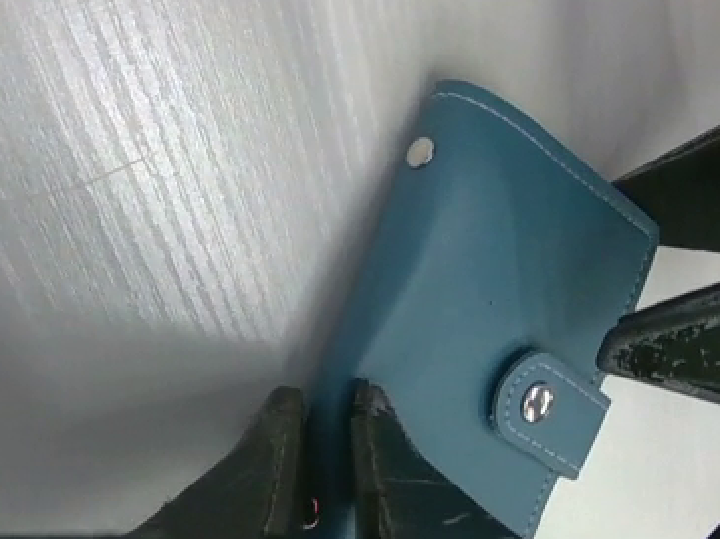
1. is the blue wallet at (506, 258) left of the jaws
no
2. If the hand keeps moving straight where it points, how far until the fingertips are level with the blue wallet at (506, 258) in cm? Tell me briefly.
3.0 cm along the approach axis.
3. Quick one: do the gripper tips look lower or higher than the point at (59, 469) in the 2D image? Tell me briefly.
The gripper tips are higher in the 2D image.
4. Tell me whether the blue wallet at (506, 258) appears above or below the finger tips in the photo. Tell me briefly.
The blue wallet at (506, 258) appears above the finger tips in the photo.
